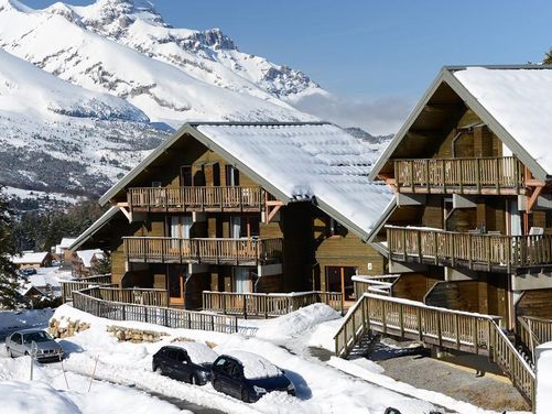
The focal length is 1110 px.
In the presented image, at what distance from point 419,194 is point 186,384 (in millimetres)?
10430

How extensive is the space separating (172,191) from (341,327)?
16107 mm

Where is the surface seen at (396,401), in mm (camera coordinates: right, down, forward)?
(3221, 5216, 29649)

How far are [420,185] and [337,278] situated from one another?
12.5 metres

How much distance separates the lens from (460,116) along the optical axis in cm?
3736

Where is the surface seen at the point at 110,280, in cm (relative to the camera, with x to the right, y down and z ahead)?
(-863, 382, 5767)

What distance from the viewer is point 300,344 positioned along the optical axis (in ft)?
135

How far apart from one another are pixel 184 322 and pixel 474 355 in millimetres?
14271

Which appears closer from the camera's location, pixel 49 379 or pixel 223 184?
pixel 49 379

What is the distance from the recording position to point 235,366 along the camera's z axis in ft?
112

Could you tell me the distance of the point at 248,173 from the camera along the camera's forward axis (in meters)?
48.1

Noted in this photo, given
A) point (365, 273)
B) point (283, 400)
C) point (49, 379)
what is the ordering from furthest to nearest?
point (365, 273)
point (49, 379)
point (283, 400)

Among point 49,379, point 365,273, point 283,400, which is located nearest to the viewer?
point 283,400

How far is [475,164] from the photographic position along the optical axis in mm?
34078

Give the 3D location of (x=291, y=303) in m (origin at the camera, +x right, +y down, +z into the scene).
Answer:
(0.63, 3.96, 45.41)

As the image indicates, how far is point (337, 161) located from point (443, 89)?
17429 mm

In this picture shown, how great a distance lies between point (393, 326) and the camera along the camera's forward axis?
35.2m

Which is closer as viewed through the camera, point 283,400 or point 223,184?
point 283,400

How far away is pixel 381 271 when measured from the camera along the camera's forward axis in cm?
4673

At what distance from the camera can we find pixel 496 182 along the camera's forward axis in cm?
3311

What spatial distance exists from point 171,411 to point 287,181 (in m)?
17.6

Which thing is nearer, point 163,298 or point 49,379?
point 49,379

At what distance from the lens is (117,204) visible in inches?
2126
